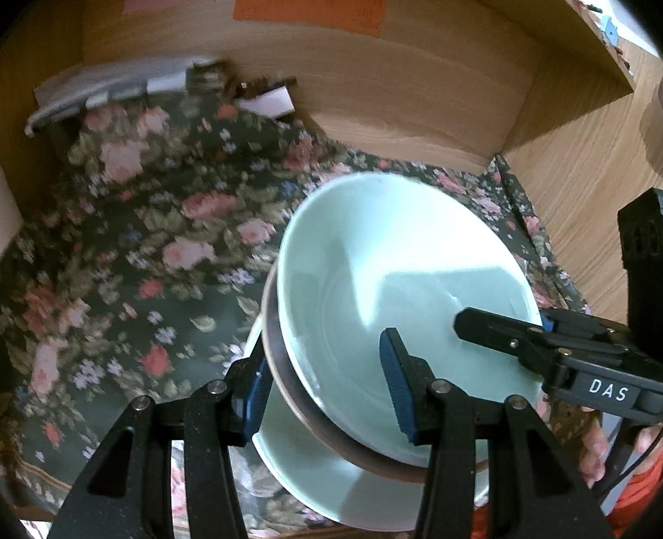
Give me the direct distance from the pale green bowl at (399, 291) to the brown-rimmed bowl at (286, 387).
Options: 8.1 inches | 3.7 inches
3.7 inches
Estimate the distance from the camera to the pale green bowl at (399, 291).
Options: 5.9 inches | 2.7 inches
5.9 inches
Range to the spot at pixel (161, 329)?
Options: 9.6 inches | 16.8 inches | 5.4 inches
5.4 inches
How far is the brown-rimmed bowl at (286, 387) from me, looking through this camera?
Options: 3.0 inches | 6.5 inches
3.0 inches
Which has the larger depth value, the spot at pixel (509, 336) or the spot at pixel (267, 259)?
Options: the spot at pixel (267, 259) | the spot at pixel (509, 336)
the spot at pixel (267, 259)
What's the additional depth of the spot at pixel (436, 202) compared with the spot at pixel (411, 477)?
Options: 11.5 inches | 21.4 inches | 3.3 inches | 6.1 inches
3.3 inches
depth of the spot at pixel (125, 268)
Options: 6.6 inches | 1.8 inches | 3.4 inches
6.6 inches
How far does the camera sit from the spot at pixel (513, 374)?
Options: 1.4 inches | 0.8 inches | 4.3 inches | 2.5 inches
4.3 inches
